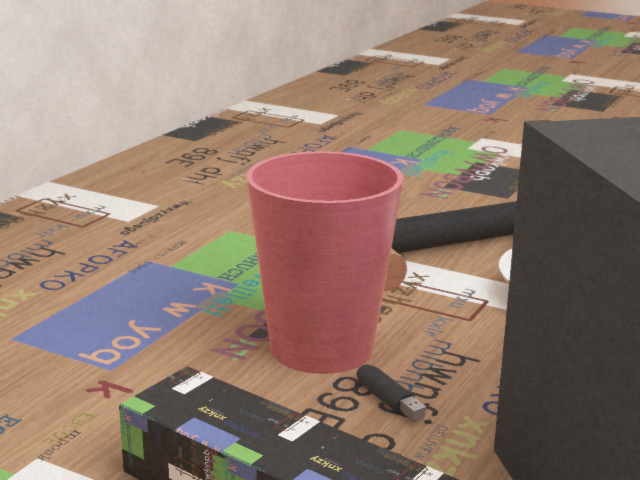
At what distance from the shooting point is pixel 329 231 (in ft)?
1.771

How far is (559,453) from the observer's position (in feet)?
1.441

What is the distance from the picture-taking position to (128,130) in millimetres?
959

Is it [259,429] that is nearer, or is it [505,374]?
[259,429]

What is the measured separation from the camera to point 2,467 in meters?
0.498

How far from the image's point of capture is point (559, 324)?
430 millimetres

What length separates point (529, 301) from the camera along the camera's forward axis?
0.460m

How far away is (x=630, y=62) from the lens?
4.358ft

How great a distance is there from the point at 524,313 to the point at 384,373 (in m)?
0.119

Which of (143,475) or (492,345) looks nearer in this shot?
(143,475)

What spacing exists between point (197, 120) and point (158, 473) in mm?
622

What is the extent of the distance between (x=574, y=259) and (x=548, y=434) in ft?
0.279

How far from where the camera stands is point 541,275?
1.460 ft

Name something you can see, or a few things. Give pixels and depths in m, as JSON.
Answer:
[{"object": "cup", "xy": [323, 254], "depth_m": 0.547}]

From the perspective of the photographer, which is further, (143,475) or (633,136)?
(143,475)

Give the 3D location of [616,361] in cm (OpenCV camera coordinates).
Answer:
(11.0, 4.5, 38.4)

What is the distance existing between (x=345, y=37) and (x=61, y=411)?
0.859 meters

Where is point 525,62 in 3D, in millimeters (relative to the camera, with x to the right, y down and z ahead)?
(261, -226, 1320)
